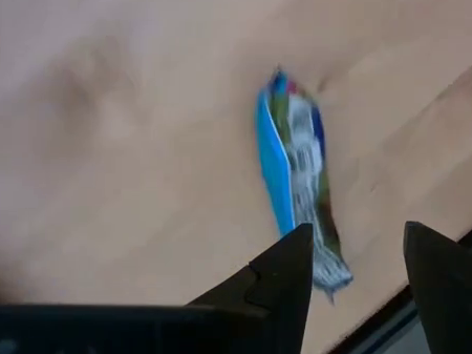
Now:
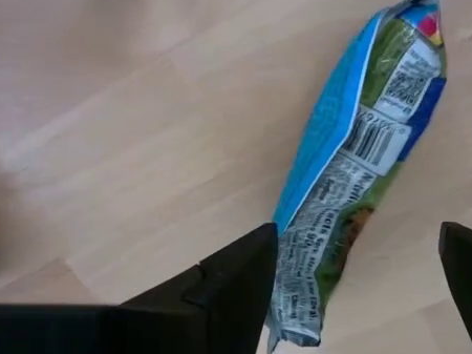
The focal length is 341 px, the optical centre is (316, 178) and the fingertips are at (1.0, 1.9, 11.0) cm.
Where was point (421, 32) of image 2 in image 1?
[290, 91]
